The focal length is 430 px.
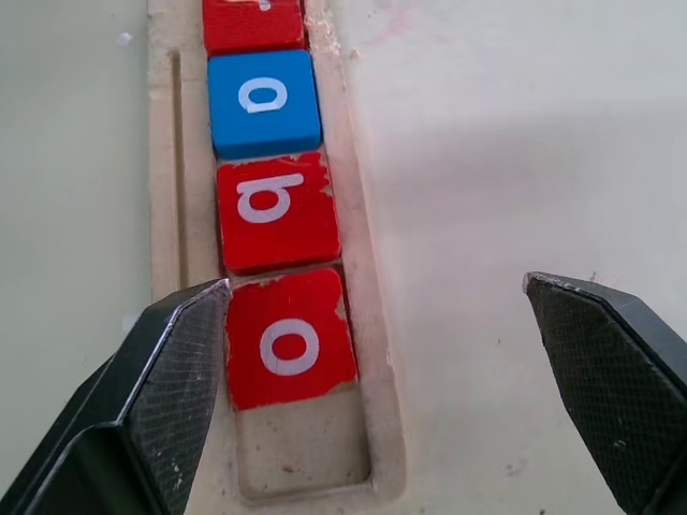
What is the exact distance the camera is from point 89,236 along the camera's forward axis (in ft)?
0.39

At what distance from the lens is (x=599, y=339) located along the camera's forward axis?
0.07 meters

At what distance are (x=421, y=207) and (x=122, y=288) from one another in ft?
0.28

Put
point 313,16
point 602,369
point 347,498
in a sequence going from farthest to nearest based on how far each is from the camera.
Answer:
point 313,16 > point 347,498 > point 602,369

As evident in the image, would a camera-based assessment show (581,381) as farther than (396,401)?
No

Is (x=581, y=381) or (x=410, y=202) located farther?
(x=410, y=202)

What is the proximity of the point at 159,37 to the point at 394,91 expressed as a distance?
0.250 feet

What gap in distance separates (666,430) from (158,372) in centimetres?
7.3

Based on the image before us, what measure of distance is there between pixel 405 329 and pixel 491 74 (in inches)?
3.45

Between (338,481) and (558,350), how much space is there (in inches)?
2.32

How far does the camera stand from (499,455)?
0.10m

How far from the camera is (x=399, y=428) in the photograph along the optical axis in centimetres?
10.1

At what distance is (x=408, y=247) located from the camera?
11.9cm

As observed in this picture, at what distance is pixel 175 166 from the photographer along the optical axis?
0.395 ft

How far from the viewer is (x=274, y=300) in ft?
0.35

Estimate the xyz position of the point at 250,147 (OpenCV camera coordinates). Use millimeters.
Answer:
(-25, -31, 120)

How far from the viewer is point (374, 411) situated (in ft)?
0.34

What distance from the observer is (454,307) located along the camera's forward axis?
0.374 ft

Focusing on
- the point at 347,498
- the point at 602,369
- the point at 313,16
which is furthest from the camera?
the point at 313,16

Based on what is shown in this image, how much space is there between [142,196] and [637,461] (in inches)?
5.07

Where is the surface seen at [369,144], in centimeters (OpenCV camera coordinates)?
(0.9, -3.4, 12.8)

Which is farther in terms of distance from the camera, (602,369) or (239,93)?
(239,93)

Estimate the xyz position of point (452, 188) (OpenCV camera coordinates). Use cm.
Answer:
(3.3, -2.0, 12.4)
